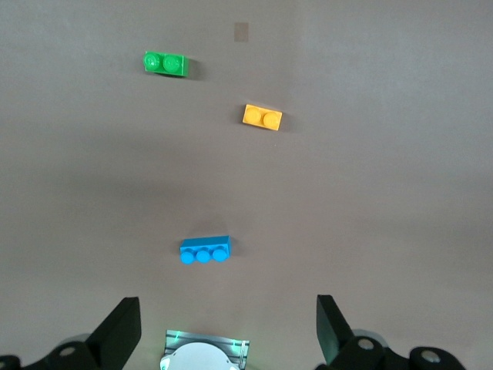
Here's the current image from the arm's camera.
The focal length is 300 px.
**If the gripper closed right now aiming at the green two-stud brick at (173, 65), on which side of the gripper, from the camera's view, would the green two-stud brick at (173, 65) be left behind, right or left?**
left

**Which of the green two-stud brick at (173, 65) or the block at (202, 250) would a wiper moving upward from the image's bottom border reach sooner?**
the block

**To crop the block at (202, 250) out of the photo while keeping the green two-stud brick at (173, 65), which edge should you trim from: top or bottom?**
bottom

